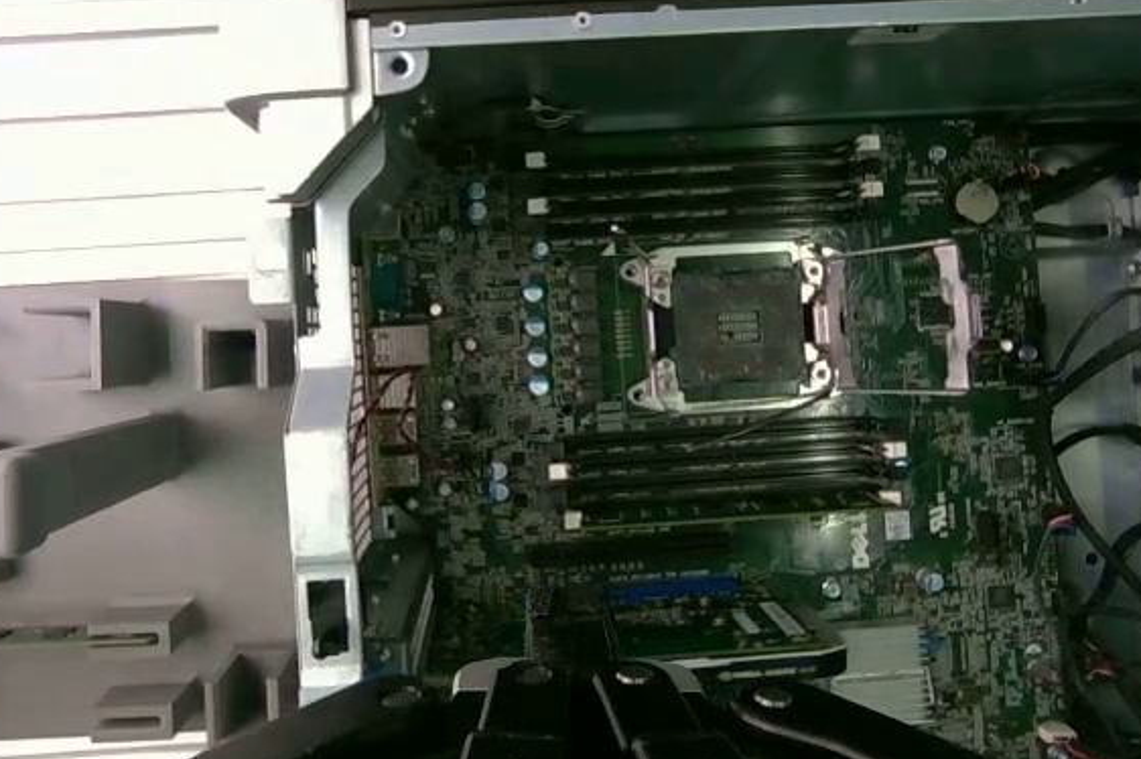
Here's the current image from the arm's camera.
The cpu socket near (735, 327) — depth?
Roughly 0.363 metres.

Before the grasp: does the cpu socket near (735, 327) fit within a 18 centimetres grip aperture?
Yes.

